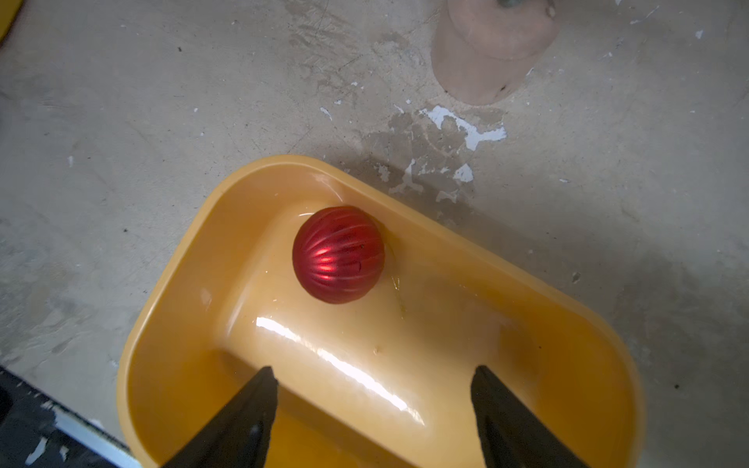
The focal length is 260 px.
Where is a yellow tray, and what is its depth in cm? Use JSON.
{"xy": [170, 324], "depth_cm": 14.3}
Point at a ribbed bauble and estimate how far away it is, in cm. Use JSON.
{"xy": [338, 255], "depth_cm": 14.6}
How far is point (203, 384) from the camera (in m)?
0.17
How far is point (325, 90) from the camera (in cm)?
21.4
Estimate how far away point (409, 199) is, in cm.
20.5
